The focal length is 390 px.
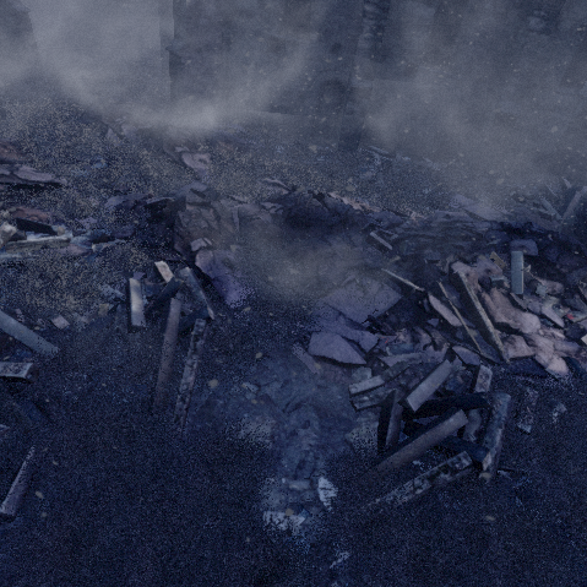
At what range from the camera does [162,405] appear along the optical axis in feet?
15.0

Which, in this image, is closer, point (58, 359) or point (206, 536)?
point (206, 536)

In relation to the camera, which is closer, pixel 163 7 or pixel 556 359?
pixel 556 359

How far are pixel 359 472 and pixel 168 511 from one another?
81.4 inches

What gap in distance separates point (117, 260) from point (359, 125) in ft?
26.9

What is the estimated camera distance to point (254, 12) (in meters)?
11.2

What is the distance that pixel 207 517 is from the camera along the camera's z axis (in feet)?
12.4

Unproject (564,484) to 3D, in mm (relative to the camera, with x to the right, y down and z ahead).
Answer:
(3170, 2234, 4568)

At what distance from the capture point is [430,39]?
11595 millimetres

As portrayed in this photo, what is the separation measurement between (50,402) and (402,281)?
5409 mm

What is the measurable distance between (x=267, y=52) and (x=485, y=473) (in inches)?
482

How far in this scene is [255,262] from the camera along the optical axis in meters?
6.99

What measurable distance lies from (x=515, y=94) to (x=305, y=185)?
6702 millimetres

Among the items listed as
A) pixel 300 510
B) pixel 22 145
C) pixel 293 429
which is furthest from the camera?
pixel 22 145

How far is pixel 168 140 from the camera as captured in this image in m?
9.87

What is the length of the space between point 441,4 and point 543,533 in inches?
508

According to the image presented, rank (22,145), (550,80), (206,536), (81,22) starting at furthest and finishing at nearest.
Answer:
(81,22) > (550,80) > (22,145) > (206,536)

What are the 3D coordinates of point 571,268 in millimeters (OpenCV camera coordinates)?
(5919, -524, 8263)

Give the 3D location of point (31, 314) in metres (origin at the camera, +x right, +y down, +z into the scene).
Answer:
(-3.74, 0.30, 5.65)

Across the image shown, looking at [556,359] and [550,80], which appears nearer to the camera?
[556,359]

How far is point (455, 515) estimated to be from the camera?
403 cm

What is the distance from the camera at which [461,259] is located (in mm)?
7609

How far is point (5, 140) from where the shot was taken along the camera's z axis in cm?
912
